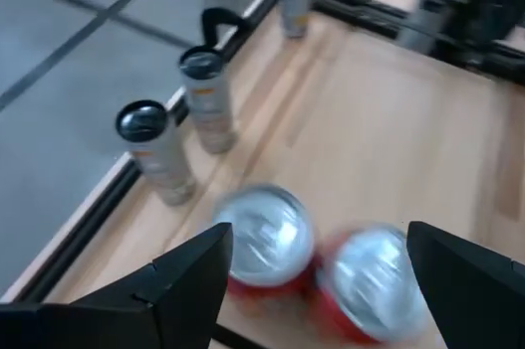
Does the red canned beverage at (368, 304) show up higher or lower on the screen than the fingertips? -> Lower.
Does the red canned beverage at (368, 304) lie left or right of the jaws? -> Right.
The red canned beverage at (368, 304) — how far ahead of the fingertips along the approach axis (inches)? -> 1.2 inches.
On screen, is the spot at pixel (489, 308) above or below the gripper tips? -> Below.
